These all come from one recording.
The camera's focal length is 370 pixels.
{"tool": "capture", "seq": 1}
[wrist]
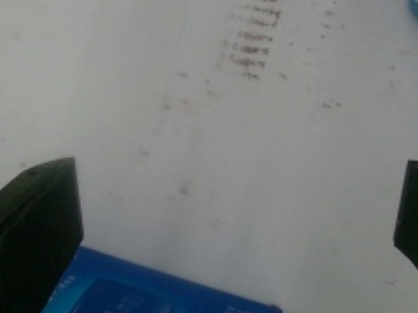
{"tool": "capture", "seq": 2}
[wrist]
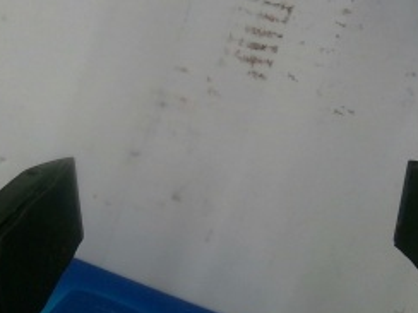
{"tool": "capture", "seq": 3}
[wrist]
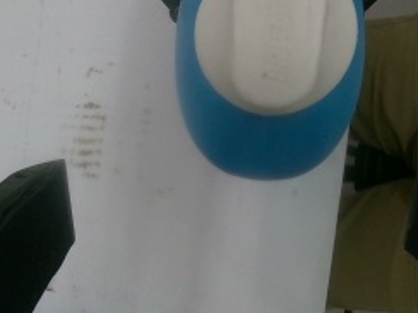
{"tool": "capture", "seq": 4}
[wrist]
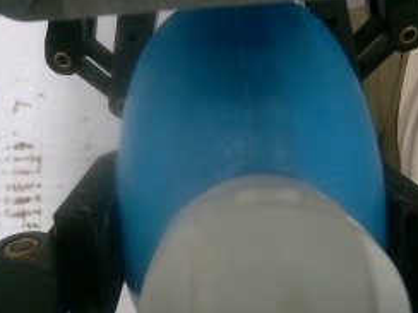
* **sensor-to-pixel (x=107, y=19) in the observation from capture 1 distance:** 0.327 m
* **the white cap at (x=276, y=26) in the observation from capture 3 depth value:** 0.086 m
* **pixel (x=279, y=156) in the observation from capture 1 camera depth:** 0.325 m
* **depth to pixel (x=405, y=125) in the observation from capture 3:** 0.467 m
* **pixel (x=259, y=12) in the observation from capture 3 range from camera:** 0.086 m
